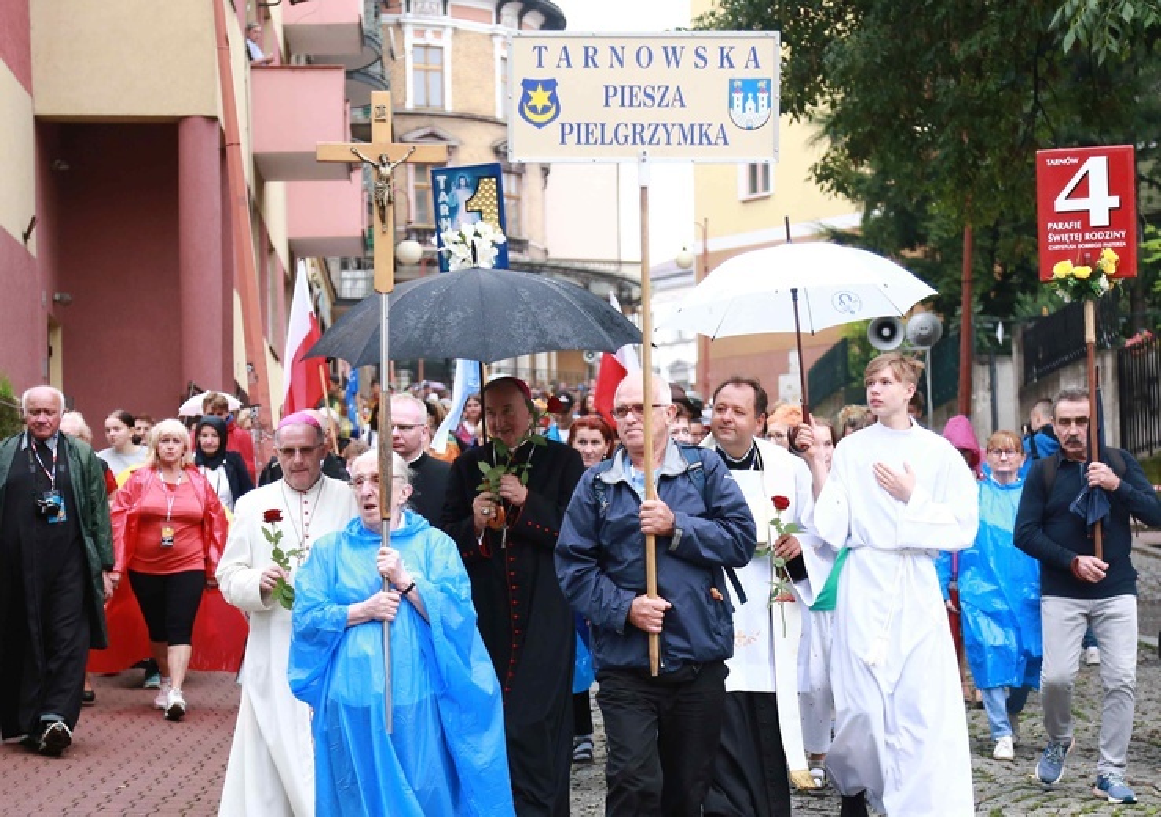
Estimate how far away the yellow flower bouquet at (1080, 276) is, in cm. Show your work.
Edges: (1050, 284), (1118, 265)
Physical size ≈ 36.5 cm
Size in the image = √((1118 − 1050)² + (284 − 265)²) = 71 px
Focal length ≈ 2020 px
Depth = focal length × physical size ÷ size in the image = 2020 × 36.5 ÷ 71 = 1038.5 cm
